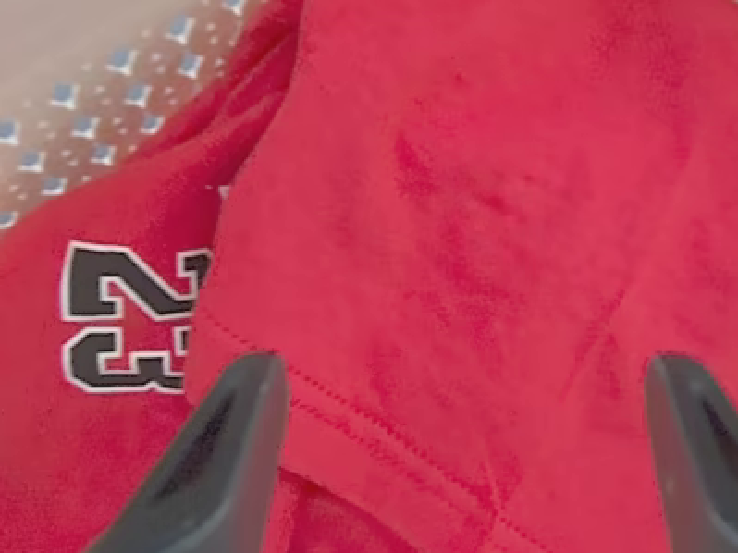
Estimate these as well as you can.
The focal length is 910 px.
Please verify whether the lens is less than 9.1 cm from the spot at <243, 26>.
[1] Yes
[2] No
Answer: 2
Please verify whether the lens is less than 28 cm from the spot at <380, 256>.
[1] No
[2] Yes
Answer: 2
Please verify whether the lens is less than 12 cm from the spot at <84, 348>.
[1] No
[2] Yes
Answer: 1
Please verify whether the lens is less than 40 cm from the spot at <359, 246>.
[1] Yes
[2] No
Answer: 1
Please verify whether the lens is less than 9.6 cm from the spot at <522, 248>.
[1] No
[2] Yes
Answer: 1
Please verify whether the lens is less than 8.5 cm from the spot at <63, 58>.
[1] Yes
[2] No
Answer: 2
